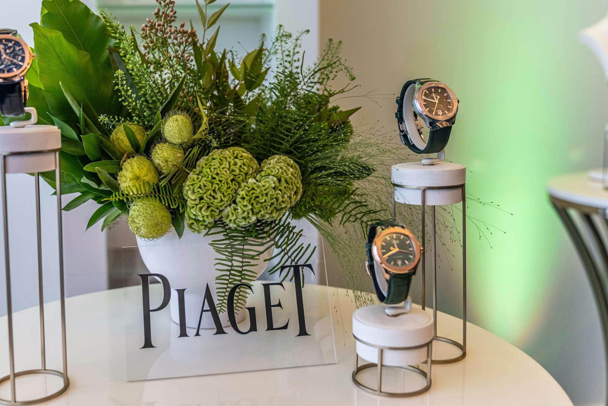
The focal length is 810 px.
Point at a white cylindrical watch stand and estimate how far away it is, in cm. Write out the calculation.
Location: (8, 161)
Edges: (26, 107), (26, 402)
Apparent size = 402 − 107 = 295 px
Real size ≈ 23.1 cm
Depth = focal length × real size / apparent size = 810 × 23.1 / 295 = 63.4 cm
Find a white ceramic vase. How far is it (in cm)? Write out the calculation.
Location: (191, 273)
Edges: (138, 237), (239, 321)
Apparent size = √((239 − 138)² + (321 − 237)²) = 131 px
Real size ≈ 12.0 cm
Depth = focal length × real size / apparent size = 810 × 12.0 / 131 = 74.2 cm
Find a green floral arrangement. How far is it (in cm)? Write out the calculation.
Location: (201, 131)
Edges: (33, 63), (385, 210)
Apparent size = √((385 − 33)² + (210 − 63)²) = 381 px
Real size ≈ 35.1 cm
Depth = focal length × real size / apparent size = 810 × 35.1 / 381 = 74.6 cm
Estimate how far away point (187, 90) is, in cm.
75.2
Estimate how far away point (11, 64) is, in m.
0.63
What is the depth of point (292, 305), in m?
0.75
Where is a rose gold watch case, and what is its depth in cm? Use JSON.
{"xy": [10, 74], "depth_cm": 62.7}
